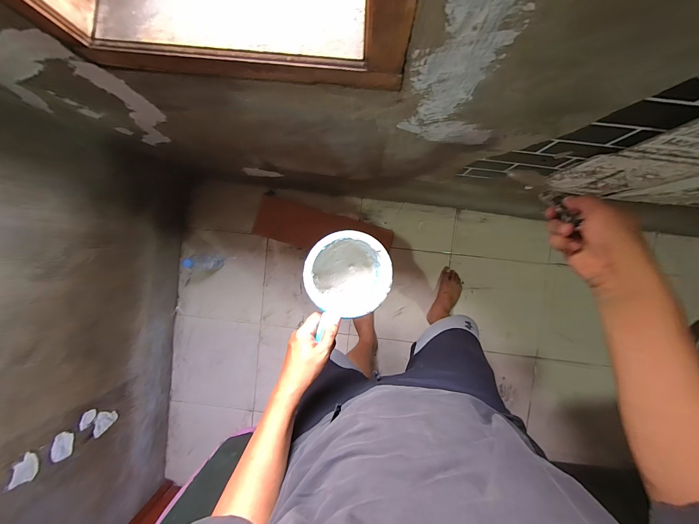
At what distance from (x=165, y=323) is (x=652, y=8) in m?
1.55

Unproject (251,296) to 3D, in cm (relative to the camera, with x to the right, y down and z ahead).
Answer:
(-43.8, 15.5, 132.2)

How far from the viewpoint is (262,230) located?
4.323ft

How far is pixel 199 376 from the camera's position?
135.5 cm

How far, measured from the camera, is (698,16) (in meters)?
0.25

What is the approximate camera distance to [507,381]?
127.3 cm

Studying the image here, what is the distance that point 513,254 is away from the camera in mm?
1208

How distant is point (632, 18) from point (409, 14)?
0.20 metres

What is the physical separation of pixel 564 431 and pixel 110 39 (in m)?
1.73

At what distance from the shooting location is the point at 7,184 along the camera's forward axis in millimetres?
686

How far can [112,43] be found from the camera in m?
0.41

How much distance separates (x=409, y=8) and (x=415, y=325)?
1.11 metres

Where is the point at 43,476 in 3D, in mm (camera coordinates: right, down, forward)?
(-871, 610, 840)

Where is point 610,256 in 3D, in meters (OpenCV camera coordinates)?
(0.280, -0.006, 0.317)

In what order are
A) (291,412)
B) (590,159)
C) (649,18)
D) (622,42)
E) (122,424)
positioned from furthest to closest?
1. (122,424)
2. (590,159)
3. (291,412)
4. (622,42)
5. (649,18)

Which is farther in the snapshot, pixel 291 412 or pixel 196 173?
pixel 196 173

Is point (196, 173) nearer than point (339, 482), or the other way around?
point (339, 482)

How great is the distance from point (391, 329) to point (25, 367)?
114.7 centimetres

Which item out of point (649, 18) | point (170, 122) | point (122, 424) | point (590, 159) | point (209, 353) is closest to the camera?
point (649, 18)

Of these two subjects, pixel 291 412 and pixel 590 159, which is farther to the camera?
pixel 590 159

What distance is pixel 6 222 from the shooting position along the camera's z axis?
26.86 inches

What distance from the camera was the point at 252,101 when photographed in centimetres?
53.3

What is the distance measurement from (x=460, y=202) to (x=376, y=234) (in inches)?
14.57
